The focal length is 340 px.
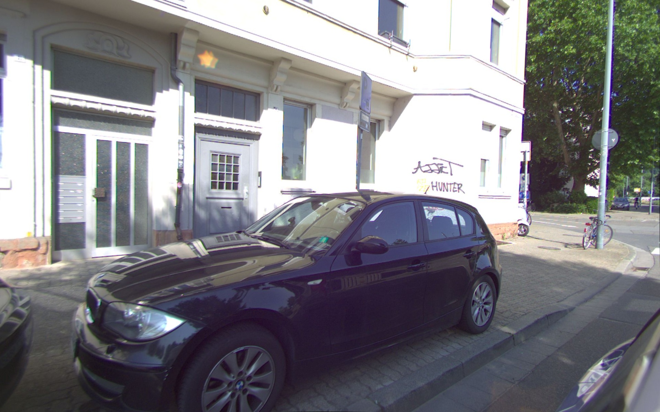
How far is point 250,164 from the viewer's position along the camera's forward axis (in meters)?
7.68

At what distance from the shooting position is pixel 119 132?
19.8ft

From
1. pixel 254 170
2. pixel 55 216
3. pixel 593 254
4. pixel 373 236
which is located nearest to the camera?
pixel 373 236

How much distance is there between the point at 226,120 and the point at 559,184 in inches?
1537

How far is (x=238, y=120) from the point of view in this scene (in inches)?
287

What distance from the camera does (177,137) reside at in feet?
21.1

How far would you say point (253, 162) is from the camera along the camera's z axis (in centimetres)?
769

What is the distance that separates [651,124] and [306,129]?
2966 cm

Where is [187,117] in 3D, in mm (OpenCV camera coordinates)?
(-2647, -1560, 6545)

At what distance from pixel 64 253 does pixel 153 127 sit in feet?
8.32

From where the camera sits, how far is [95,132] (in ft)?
19.1

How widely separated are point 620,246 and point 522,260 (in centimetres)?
500

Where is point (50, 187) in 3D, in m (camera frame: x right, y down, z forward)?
(-4.31, -0.21, 5.34)

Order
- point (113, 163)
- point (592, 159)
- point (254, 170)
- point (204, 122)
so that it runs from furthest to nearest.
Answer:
point (592, 159), point (254, 170), point (204, 122), point (113, 163)

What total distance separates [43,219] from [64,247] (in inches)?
23.3

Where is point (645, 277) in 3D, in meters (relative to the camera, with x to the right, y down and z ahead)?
(6.30, 1.44, 6.73)

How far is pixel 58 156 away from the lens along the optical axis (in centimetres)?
557

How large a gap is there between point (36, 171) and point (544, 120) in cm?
4085

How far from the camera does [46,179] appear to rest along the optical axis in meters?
5.30

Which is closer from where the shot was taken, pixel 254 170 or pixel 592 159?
pixel 254 170

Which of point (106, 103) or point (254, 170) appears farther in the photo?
point (254, 170)

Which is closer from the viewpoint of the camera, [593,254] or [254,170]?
[254,170]

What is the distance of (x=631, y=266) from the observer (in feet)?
25.1
